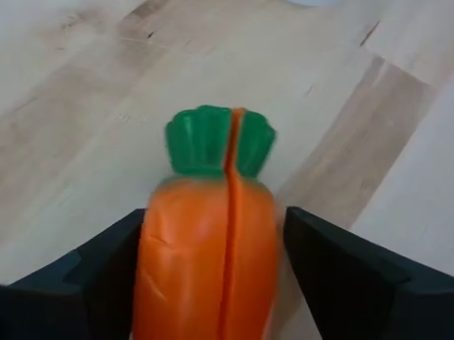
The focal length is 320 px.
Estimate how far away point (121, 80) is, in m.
0.13
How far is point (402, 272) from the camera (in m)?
0.06
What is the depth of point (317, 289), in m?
0.08
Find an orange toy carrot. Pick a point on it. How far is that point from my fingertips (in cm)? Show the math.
Where the fingertips would meet: pixel (214, 223), depth ~ 11.0 cm
Orange toy carrot: pixel (207, 268), depth ~ 7.1 cm
Ahead = object depth - fingertip depth = 7.1 - 11.0 = -3.9 cm
Right of the fingertips ~ -0.5 cm
Down from the fingertips ~ 0.4 cm
Distance = sqrt(ahead**2 + right**2 + down**2) = sqrt((-3.9)**2 + (-0.5)**2 + 0.4**2) = 4.0 cm
